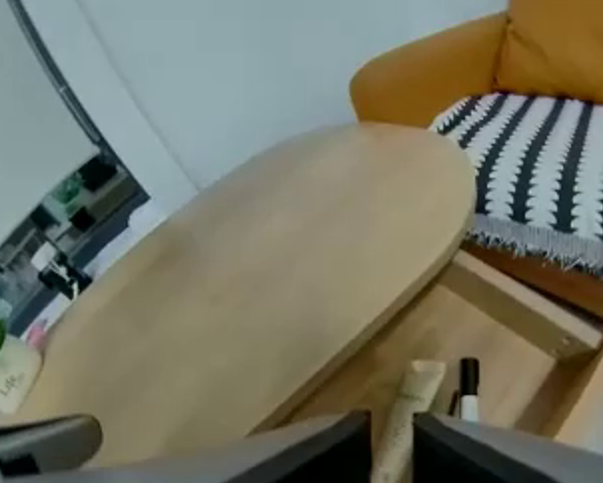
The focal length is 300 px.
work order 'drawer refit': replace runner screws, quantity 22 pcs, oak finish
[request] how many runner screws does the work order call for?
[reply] the work order calls for 22 pcs of runner screws.
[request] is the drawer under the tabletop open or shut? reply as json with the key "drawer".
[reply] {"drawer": "open"}
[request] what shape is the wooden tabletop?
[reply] it's a long oval with rounded ends.
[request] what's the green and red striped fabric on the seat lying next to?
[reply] it's black and white, next to the orange armrest
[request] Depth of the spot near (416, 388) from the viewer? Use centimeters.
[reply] about 25.9 centimeters
